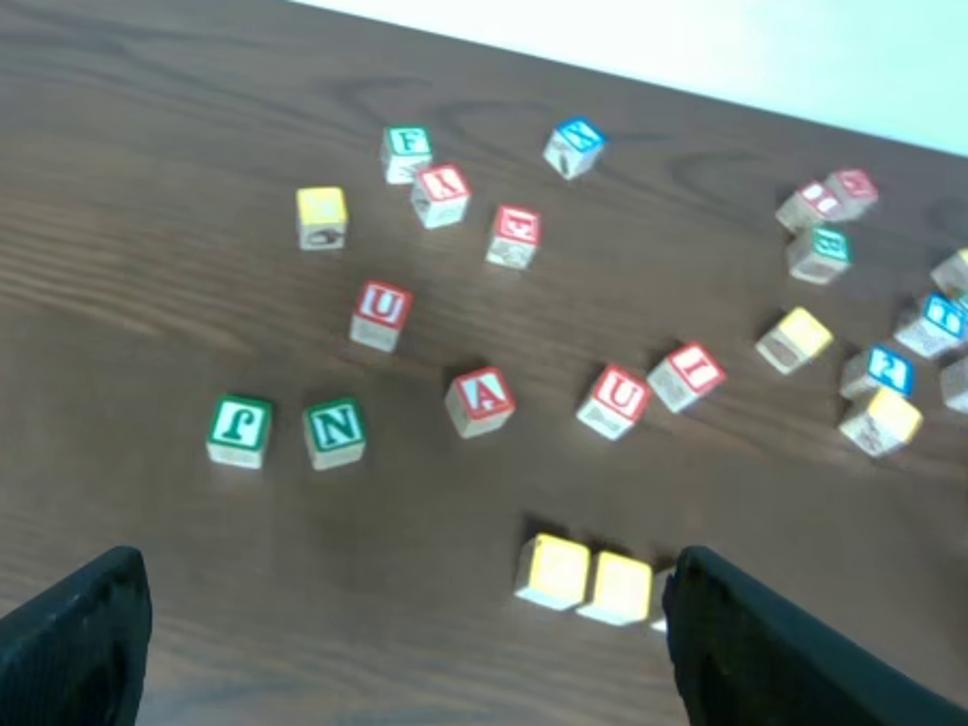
Say whether the green-lettered cube at (335,422) is less than 30 in from the pincer tips.
yes

